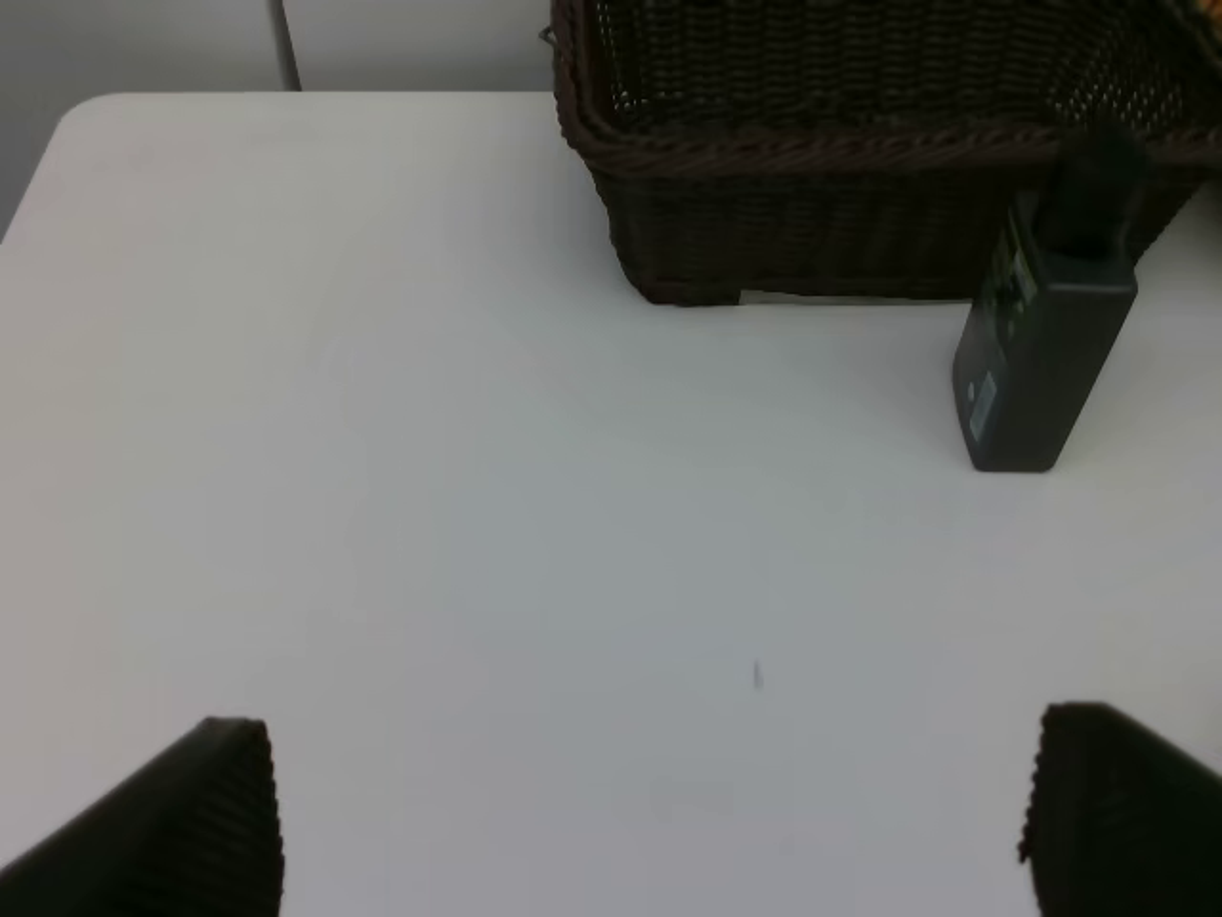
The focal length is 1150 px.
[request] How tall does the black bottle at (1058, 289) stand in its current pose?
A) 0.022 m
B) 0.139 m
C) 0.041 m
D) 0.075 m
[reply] B) 0.139 m
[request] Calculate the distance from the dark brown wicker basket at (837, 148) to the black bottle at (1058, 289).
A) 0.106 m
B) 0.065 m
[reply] A) 0.106 m
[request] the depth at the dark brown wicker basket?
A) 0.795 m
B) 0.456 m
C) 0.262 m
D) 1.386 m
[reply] B) 0.456 m
